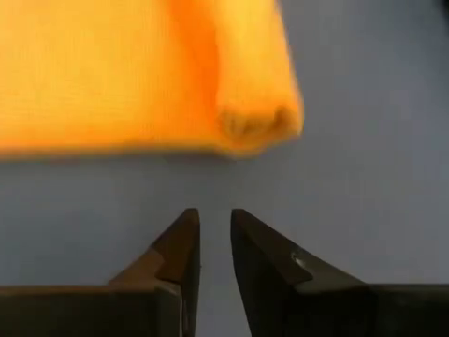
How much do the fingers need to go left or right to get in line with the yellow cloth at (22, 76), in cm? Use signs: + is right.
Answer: -8
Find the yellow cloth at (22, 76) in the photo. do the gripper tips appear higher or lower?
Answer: lower
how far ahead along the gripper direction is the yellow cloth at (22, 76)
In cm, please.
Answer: 3
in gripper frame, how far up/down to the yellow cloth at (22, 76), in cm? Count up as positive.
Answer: 5
